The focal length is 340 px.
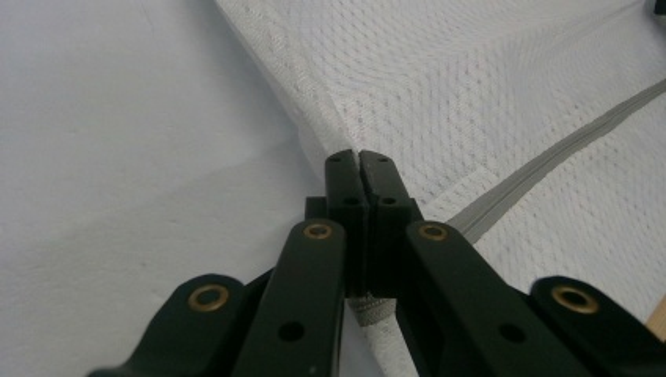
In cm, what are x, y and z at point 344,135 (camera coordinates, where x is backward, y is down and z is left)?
(-12.5, -1.9, -0.4)

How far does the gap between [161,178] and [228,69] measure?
51mm

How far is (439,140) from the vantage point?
160mm

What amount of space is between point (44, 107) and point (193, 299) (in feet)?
0.298

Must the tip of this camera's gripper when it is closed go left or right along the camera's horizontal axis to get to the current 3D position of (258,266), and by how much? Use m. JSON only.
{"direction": "left", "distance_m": 0.035}

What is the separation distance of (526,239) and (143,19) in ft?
0.622

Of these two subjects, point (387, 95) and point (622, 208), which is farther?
point (622, 208)

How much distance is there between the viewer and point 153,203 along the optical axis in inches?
4.26

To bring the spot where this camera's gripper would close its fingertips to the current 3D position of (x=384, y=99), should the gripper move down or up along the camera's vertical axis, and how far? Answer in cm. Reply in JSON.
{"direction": "up", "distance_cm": 4.2}

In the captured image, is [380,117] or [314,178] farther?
[380,117]

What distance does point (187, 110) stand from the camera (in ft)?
0.400

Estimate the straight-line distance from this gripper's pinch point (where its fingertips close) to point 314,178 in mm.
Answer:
21

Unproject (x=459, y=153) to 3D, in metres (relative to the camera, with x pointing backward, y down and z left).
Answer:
(-0.162, -0.017, -0.060)

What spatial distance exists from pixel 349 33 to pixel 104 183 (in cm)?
12.1

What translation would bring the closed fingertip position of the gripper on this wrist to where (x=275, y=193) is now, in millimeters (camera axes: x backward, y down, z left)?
(-13, 0, 31)

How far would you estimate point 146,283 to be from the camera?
10.1cm

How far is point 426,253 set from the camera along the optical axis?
7.0cm

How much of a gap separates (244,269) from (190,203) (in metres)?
0.028

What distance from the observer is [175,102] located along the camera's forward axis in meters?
0.121

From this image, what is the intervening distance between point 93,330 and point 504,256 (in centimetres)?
15.4

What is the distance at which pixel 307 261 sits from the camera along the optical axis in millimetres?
68

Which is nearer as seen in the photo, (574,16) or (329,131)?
(329,131)

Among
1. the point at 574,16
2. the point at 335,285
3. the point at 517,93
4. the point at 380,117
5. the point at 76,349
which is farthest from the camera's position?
the point at 574,16

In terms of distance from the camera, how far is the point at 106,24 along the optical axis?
0.396 ft

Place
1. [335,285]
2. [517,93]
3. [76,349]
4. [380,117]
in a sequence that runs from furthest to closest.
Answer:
[517,93], [380,117], [76,349], [335,285]

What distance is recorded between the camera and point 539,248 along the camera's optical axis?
0.164 meters

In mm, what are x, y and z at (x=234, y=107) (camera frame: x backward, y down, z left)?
(-129, -31, 37)
